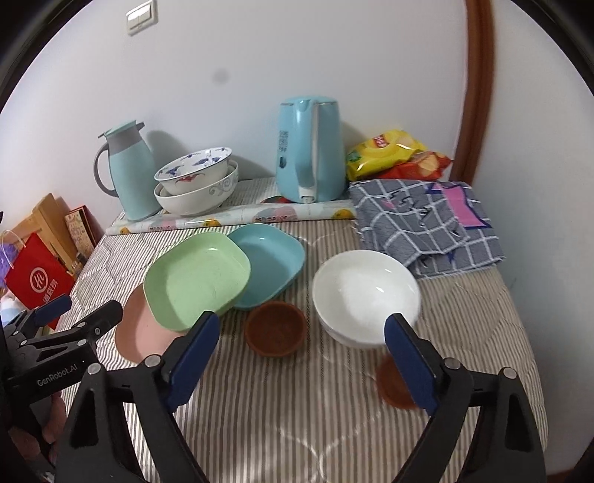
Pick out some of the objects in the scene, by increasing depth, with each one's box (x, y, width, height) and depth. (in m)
small brown bowl: [376, 355, 42, 55], 0.202 m
pink plate: [115, 284, 69, 80], 0.259 m
small brown bowl: [244, 301, 63, 56], 0.265 m
white bowl: [312, 250, 109, 99], 0.281 m
green plate: [144, 232, 107, 100], 0.297 m
gray plaid cloth: [349, 180, 156, 98], 0.336 m
blue electric kettle: [276, 96, 70, 108], 0.336 m
blue plate: [229, 224, 76, 86], 0.349 m
red snack bag: [373, 151, 79, 30], 0.365 m
blue electric kettle: [94, 120, 67, 101], 0.385 m
white bowl: [154, 160, 85, 55], 0.389 m
white bowl: [154, 147, 78, 48], 0.400 m
yellow snack bag: [347, 130, 81, 51], 0.421 m

